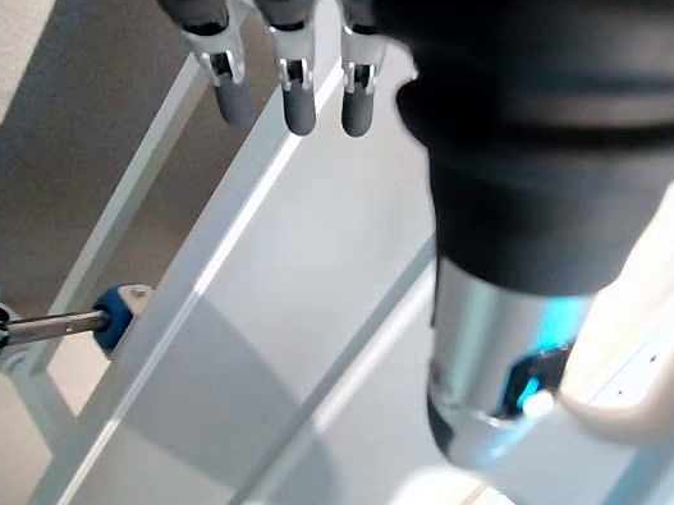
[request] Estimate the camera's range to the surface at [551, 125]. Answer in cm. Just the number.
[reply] 5.2
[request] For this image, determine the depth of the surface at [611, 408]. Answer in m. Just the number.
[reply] 0.197
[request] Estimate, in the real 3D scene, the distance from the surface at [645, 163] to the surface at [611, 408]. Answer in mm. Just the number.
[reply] 197
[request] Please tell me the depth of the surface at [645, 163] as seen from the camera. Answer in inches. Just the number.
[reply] 2.0
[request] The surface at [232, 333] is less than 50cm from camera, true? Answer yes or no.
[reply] yes
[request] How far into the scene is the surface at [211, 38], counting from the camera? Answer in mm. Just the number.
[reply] 126
